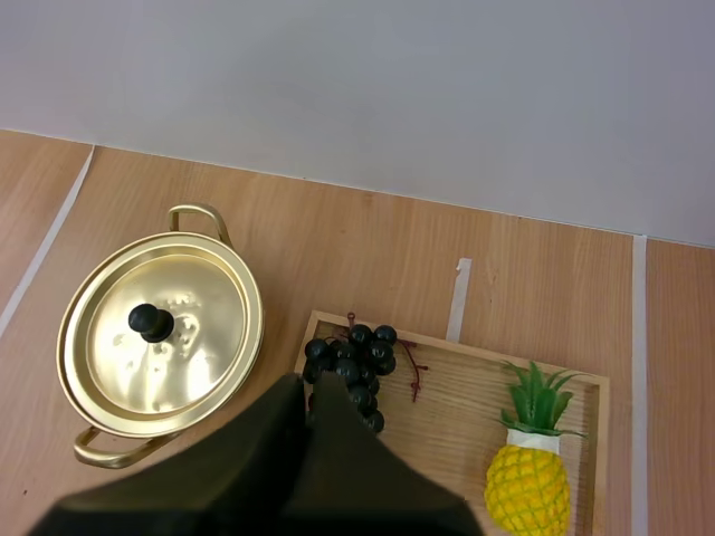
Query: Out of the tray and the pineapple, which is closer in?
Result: pineapple
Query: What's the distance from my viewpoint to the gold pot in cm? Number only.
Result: 34.0
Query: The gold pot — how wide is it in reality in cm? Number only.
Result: 17.1
